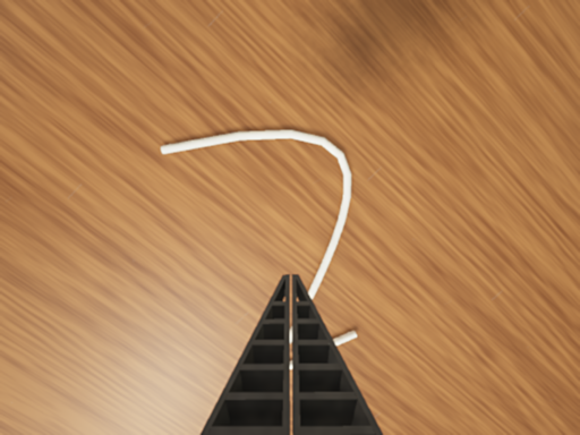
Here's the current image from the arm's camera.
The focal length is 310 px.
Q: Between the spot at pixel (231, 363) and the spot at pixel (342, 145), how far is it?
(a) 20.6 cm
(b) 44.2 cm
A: a
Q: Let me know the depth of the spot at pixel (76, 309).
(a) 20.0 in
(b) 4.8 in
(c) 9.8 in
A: c
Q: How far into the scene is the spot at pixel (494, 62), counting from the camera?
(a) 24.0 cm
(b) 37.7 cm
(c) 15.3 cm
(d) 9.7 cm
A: a
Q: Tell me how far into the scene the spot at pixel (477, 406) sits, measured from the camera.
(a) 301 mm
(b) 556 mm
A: a
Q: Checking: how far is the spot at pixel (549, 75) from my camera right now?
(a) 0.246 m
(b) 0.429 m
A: a
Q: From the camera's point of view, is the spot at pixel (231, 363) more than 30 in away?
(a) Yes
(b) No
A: b
